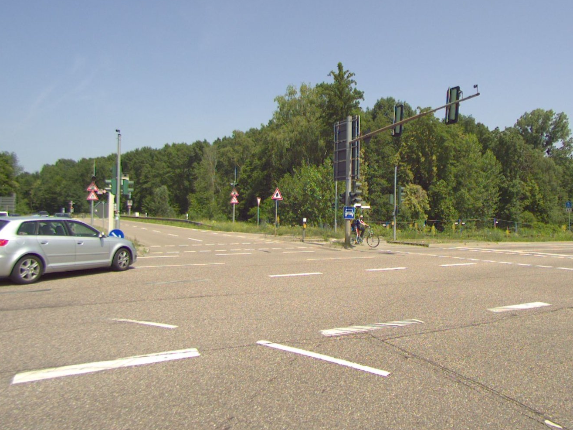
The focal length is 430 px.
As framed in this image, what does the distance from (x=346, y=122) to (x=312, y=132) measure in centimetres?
4545

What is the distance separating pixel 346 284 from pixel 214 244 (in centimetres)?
1318

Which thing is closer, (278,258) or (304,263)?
(304,263)

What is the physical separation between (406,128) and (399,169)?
12.6m

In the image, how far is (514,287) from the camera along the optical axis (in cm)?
854

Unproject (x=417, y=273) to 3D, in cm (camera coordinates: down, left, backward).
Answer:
(142, -332, -1069)

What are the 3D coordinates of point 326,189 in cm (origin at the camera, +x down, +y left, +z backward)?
(-248, -409, -4296)

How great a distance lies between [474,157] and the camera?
64.1 metres

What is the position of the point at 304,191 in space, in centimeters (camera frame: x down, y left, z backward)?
(-238, -200, -4506)

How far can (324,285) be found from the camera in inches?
350

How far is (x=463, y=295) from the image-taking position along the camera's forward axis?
7509 millimetres

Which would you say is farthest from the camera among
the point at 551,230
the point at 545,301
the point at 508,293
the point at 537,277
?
the point at 551,230

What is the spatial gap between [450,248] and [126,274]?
1492 cm

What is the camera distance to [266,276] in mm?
10142

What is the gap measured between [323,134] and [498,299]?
54642 mm

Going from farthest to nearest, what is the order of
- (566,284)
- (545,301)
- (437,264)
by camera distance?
(437,264)
(566,284)
(545,301)

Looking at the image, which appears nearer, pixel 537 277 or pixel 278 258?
pixel 537 277

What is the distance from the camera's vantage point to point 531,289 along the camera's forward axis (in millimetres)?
8324

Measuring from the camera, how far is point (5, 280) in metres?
9.10

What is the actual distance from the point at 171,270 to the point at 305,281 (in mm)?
3871

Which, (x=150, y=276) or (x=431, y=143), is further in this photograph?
(x=431, y=143)

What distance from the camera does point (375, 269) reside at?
37.7 feet

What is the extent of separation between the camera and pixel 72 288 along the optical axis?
8.57 m
